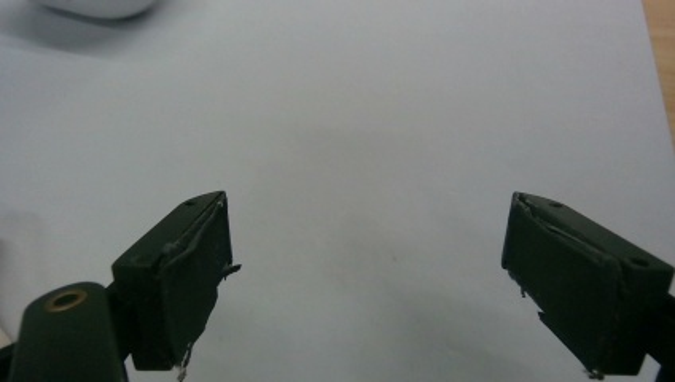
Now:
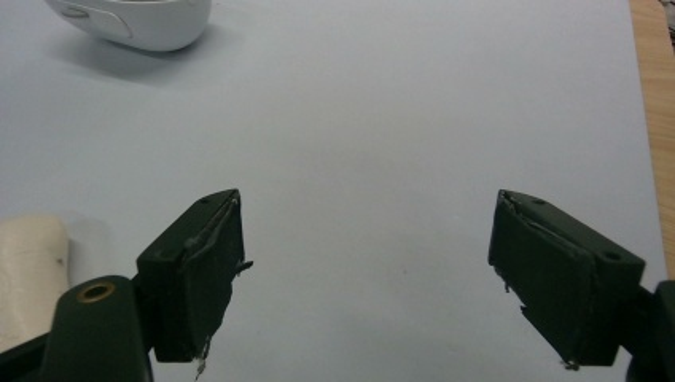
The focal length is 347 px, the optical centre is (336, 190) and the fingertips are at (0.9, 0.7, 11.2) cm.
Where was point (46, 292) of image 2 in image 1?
out of view
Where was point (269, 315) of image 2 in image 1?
[248, 315]
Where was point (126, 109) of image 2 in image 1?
[70, 84]
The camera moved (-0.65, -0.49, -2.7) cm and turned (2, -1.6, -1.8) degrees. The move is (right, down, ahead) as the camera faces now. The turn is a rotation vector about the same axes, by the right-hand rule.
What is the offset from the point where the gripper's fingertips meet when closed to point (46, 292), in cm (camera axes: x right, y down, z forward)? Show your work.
In image 1: out of view, so can't triangulate
Depth by eye ≈ 14.3 cm
Right of the camera = (x - centre x) * depth / focal length = (46 - 336) * 14.3 / 347 = -12.0 cm
Down from the camera = (y - centre y) * depth / focal length = (292 - 190) * 14.3 / 347 = 4.2 cm
From the fingertips = (right, down, depth) - fingertips = (-12.0, 4.2, 14.3) - (0.9, 0.7, 11.2) = (-12.9, 3.5, 3.1) cm
Between the fingers? no
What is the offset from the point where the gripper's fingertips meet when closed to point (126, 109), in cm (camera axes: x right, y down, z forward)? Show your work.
In image 1: (70, 84)
Lens distortion: small
Corrected for the turn = (70, 84) rotated by (-2, 1.6, 1.8) degrees = (91, 91)
Shift in x = 91 - 126 = -35 px
Pixels from centre = 91 - 336 = -245 px
Depth = (focal length * move right - pixels from centre * move ahead) / shift = (347 * (-0.65) - (-245) * (-2.7)) / (-35) = (-225.55 - 661.5) / (-35) = -887.05 / (-35) = 25.3 cm
Right of the camera = (x - centre x) * depth / focal length = (126 - 336) * 25.3 / 347 = -15.3 cm
Down from the camera = (y - centre y) * depth / focal length = (109 - 190) * 25.3 / 347 = -5.9 cm
From the fingertips = (right, down, depth) - fingertips = (-15.3, -5.9, 25.3) - (0.9, 0.7, 11.2) = (-16.2, -6.6, 14.1) cm
Between the fingers? no
